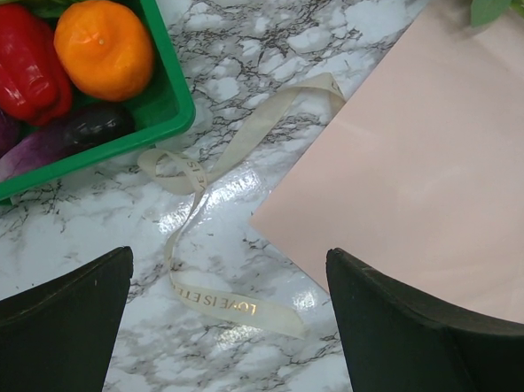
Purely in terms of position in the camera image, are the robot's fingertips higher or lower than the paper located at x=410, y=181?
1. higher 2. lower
2
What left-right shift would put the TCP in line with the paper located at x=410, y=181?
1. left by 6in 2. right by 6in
2
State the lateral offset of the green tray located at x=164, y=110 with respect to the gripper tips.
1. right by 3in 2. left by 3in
2
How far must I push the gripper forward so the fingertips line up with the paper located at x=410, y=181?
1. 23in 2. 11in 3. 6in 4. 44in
3
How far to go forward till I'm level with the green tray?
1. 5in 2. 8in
2
